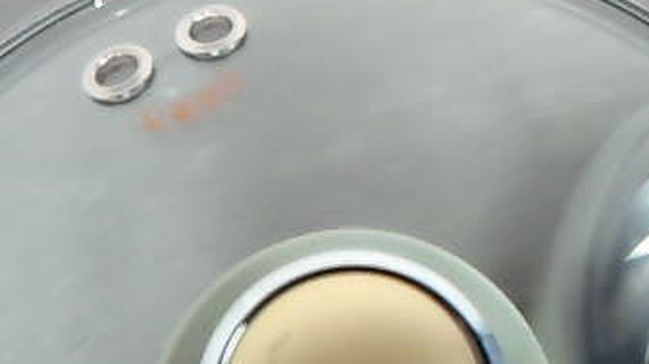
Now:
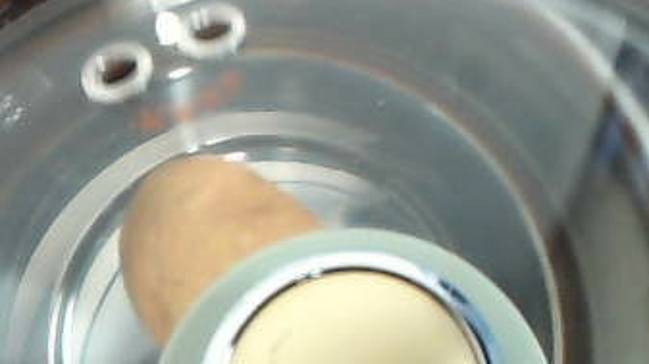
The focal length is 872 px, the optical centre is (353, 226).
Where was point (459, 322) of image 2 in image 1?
moved
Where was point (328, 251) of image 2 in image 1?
moved
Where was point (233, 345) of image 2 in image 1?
moved
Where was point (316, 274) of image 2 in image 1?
moved
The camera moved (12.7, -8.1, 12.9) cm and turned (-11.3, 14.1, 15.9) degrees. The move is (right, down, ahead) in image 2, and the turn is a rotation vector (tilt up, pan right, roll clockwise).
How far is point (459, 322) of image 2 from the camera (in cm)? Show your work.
Same point in image 1: it moved, so can't triangulate
Estimated depth ≈ 11.9 cm
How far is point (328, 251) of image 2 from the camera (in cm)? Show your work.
Same point in image 1: it moved, so can't triangulate
Estimated depth ≈ 12.8 cm
